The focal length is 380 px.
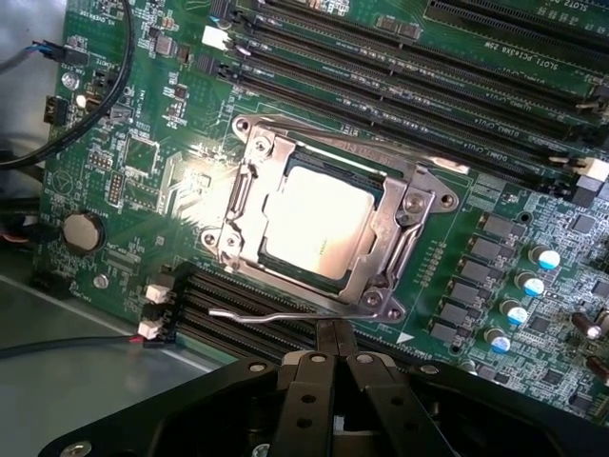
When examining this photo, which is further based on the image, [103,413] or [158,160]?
[158,160]

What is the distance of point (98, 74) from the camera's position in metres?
0.162

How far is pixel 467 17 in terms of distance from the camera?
5.17 inches

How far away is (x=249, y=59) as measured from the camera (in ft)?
0.509

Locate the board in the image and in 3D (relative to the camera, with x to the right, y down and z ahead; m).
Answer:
(196,177), at (-0.051, -0.026, 0.176)

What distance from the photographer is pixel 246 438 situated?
98mm

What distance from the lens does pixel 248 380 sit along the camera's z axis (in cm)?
9.5

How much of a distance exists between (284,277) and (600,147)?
13.0 cm

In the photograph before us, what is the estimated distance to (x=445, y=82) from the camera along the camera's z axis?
145 mm

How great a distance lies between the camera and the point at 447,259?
16.2 cm

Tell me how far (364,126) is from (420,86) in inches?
1.02

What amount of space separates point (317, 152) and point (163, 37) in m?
0.085

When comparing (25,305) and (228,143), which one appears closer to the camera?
(228,143)

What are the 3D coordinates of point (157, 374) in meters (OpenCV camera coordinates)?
(-0.070, 0.068, 0.178)

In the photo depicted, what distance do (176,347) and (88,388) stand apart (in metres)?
0.046

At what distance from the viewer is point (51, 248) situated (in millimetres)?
202

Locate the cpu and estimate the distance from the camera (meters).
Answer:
(318, 221), 0.162 meters

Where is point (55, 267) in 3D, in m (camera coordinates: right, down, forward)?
(-0.137, 0.019, 0.204)
